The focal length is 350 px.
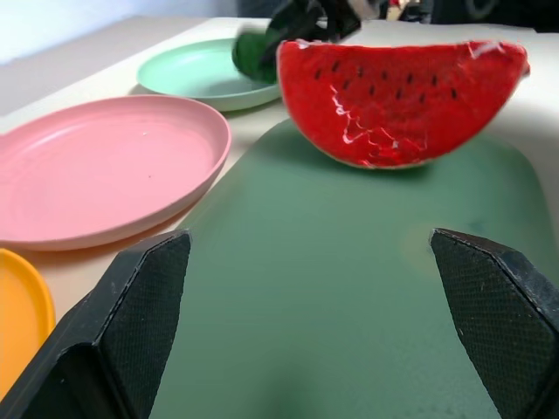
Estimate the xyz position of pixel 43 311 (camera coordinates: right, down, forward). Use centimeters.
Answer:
(-11.7, 5.0, 16.9)

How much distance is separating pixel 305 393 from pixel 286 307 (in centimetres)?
4.4

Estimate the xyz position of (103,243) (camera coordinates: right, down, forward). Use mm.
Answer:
(-110, 21, 215)

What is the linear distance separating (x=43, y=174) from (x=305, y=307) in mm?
240

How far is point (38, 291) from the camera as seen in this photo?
0.18m

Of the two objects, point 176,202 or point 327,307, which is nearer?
point 327,307

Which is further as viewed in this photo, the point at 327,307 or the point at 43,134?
the point at 43,134

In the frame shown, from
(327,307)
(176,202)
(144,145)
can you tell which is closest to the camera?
(327,307)

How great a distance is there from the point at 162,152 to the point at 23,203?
4.22 inches

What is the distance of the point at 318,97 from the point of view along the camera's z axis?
0.25 meters

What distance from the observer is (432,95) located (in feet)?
0.73

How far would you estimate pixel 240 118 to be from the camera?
342 millimetres

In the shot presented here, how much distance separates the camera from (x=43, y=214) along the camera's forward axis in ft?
0.78

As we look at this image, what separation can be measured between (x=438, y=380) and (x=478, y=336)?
0.264 ft

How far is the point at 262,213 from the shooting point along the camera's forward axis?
23.2cm

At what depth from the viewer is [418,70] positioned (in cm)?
22.3

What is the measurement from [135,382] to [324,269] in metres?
0.14

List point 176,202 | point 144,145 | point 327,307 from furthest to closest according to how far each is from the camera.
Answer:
point 144,145, point 176,202, point 327,307

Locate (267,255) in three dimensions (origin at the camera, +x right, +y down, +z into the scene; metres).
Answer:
(-0.007, 0.026, 0.204)

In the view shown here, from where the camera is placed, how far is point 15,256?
19.2 centimetres

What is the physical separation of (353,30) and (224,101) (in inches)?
5.65

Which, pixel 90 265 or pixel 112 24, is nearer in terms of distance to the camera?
pixel 90 265

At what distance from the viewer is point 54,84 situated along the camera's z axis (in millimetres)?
454
